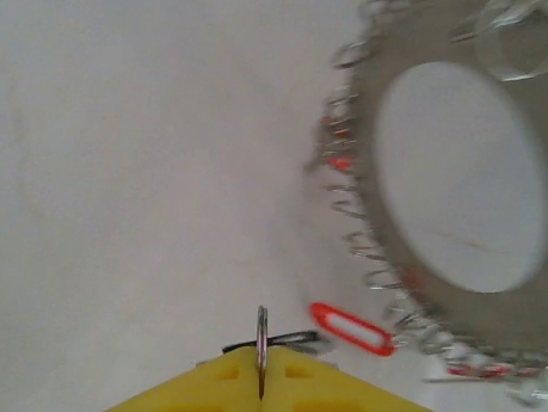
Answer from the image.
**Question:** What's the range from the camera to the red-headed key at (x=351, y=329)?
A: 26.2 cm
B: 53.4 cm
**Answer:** A

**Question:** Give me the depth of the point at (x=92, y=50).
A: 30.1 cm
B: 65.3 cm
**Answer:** A

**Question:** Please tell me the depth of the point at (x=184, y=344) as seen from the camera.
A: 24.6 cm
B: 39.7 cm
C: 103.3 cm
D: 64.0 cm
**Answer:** A

